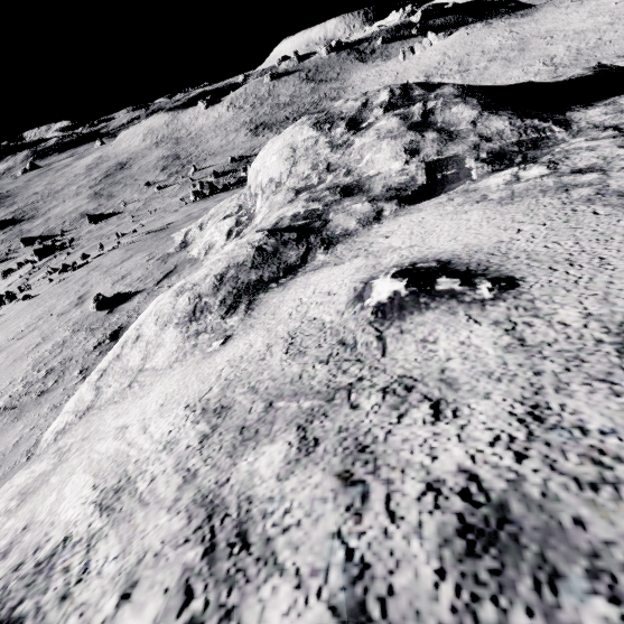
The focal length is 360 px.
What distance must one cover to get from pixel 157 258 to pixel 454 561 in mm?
9393

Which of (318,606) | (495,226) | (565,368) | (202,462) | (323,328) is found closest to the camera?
(318,606)

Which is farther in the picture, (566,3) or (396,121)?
(566,3)

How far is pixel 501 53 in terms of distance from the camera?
2052 inches

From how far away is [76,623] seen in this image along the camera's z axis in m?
1.16

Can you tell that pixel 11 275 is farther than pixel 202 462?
Yes

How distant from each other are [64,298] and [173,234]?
4021 mm

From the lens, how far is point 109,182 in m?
75.8

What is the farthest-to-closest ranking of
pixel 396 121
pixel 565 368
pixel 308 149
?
1. pixel 308 149
2. pixel 396 121
3. pixel 565 368

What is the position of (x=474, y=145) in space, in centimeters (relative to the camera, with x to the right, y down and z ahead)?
(209, -215, 466)

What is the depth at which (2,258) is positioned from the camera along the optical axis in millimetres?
46988

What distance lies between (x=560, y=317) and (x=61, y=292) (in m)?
11.8

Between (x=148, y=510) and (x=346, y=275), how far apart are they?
2064 millimetres

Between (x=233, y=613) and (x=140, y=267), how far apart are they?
901cm

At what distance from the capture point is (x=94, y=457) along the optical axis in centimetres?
222

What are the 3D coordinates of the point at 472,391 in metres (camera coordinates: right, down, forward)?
(0.64, 0.32, 1.45)

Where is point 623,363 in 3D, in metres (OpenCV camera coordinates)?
(1.15, 0.19, 1.36)

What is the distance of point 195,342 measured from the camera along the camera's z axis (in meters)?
3.26

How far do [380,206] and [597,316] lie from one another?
115 inches

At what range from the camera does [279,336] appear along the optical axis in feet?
8.17

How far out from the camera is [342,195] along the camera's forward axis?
499 cm

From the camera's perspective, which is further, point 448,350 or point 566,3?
point 566,3

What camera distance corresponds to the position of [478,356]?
1609 mm
